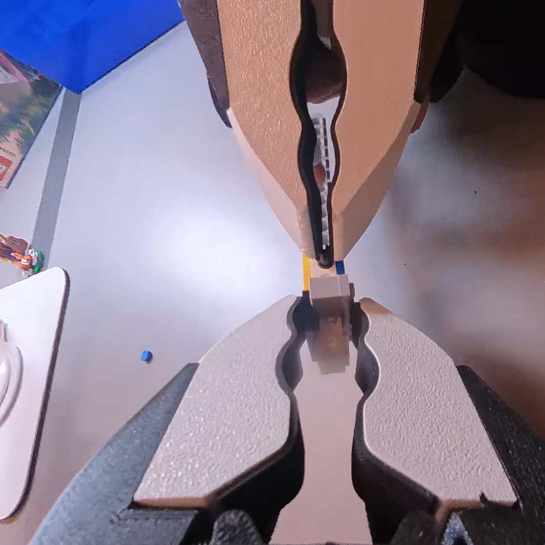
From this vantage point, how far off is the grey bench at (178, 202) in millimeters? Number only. 323
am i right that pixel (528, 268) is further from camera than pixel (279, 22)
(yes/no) Yes
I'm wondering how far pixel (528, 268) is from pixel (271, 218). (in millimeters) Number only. 158
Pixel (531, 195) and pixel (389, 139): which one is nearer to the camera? pixel (389, 139)
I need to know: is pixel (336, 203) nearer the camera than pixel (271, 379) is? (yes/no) No
